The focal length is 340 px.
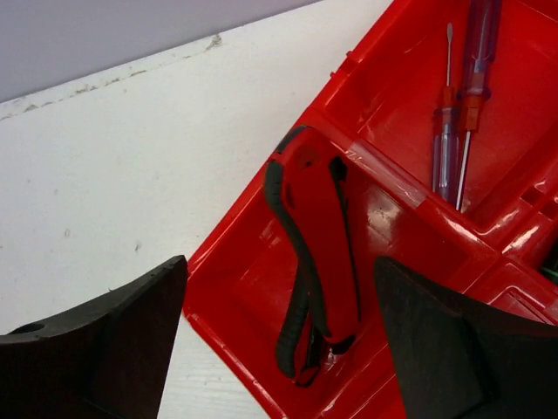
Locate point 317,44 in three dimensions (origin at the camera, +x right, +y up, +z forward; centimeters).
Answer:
(2.8, 13.4, 27.4)

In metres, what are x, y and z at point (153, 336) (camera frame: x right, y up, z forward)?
(-0.042, -0.041, 0.111)

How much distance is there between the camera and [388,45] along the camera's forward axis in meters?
0.195

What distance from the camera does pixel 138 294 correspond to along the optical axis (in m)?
0.101

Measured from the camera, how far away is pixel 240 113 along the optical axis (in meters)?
0.291

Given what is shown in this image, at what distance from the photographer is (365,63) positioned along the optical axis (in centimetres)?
18.9

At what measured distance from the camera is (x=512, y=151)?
0.221 m

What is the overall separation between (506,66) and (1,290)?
1.664 ft

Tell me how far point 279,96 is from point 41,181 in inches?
10.70

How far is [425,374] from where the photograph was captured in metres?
0.097

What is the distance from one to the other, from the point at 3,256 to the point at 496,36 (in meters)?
0.493

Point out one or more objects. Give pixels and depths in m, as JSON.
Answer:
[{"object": "red tray", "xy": [228, 284], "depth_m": 0.257}]

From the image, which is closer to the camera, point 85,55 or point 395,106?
point 395,106

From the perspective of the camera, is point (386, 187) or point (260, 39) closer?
point (386, 187)

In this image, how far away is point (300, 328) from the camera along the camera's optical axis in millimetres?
221

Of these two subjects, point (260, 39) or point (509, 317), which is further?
point (260, 39)

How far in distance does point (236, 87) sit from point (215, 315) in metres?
0.188

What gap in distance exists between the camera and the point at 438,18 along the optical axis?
22.6 centimetres
